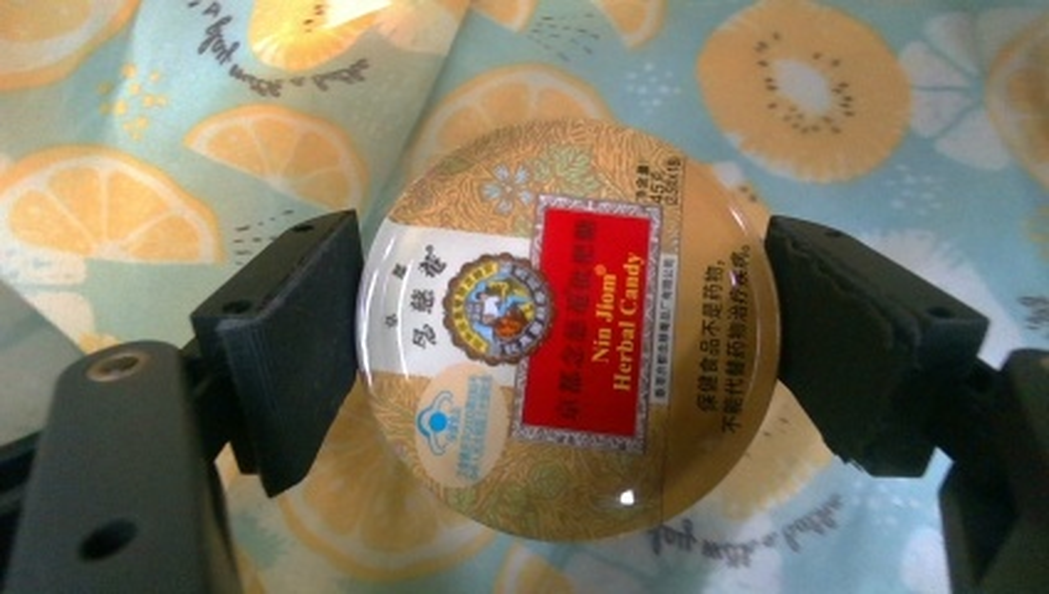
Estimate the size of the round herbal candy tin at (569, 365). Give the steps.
True size: about 6.2 cm
Endpoints: (569, 122), (569, 538)
Apparent size = 538 - 122 = 416 px
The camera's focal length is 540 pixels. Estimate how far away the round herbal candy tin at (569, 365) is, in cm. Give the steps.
Distance = focal length * true size / apparent size = 540 * 6.2 / 416 = 8.0 cm
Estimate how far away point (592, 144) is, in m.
0.083
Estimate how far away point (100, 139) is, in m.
0.124
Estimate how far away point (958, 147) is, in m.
0.120
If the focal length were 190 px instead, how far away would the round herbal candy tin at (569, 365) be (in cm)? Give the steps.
Distance = focal length * true size / apparent size = 190 * 6.2 / 416 = 2.8 cm
